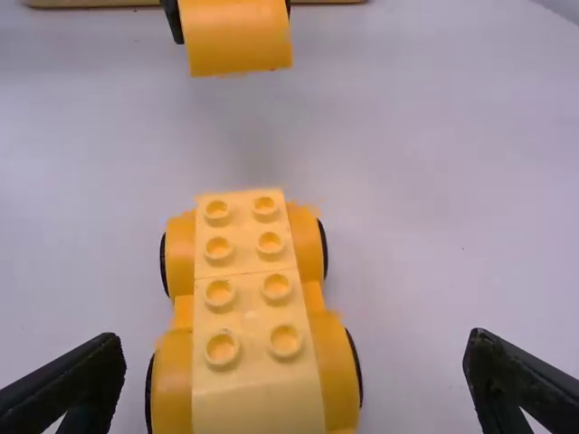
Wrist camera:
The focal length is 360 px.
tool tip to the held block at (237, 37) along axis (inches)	2
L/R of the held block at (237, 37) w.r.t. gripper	left
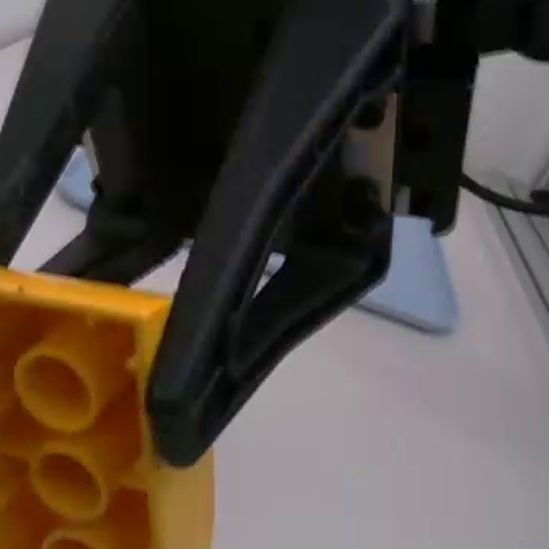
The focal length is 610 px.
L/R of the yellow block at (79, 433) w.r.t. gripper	left
